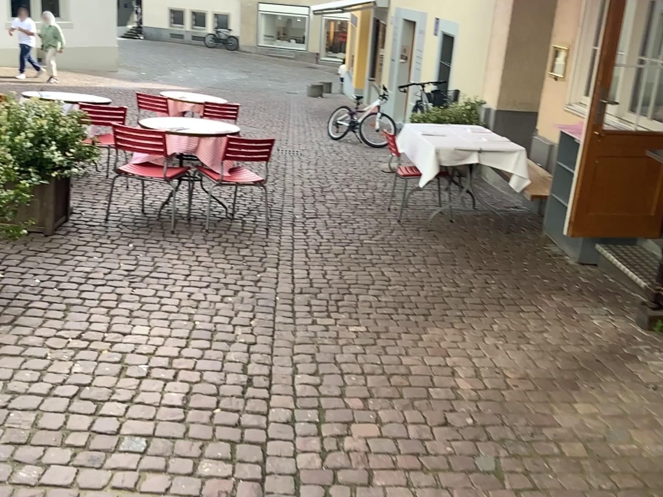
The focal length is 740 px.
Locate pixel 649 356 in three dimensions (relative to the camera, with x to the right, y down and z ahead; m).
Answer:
(1.56, 0.53, 3.71)

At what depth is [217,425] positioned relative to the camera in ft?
8.98

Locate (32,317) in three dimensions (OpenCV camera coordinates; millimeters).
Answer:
(-1435, 334, 3524)

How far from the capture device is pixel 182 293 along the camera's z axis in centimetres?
414

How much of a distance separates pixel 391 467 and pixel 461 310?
1785 mm

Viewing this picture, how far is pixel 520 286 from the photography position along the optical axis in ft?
15.5

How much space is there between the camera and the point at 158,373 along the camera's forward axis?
3.10 m

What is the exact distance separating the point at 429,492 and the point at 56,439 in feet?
4.12

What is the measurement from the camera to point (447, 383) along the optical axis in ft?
10.6

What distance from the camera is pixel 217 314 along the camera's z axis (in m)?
3.89

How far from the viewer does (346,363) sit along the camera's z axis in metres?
3.40

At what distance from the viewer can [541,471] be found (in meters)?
2.58

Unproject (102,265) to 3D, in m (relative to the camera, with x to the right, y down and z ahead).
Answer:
(-1.39, 0.10, 4.45)

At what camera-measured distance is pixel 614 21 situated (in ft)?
15.3

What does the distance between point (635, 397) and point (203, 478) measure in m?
1.89

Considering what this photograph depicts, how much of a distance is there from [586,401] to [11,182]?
3.07 metres
